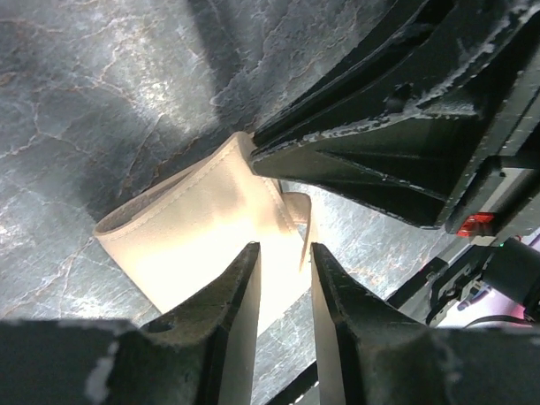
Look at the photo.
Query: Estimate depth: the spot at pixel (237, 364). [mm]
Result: 78 mm
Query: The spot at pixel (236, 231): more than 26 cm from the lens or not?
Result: No
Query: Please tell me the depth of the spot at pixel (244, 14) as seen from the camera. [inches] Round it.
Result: 6 in
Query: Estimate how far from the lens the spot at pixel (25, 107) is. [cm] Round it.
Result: 12 cm
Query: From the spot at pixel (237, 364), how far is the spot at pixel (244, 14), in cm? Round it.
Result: 12 cm
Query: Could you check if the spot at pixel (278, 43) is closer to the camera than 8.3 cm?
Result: No
